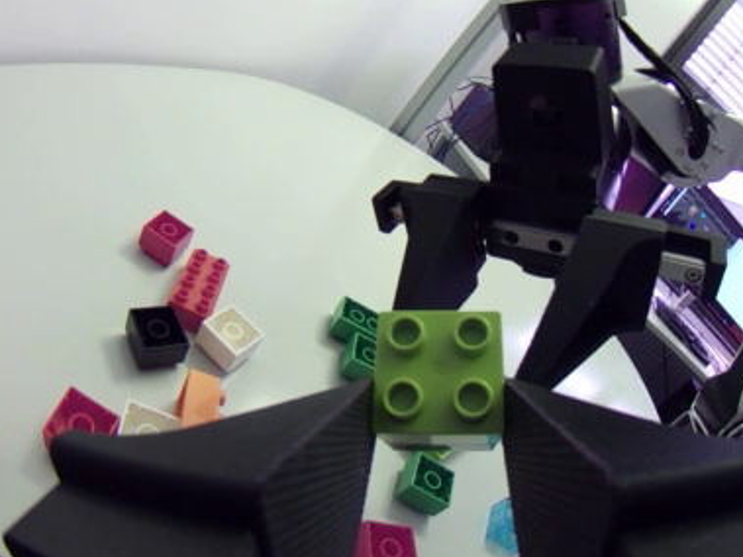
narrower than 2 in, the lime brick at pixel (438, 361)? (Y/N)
Y
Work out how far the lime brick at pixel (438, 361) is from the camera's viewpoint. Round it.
11 cm
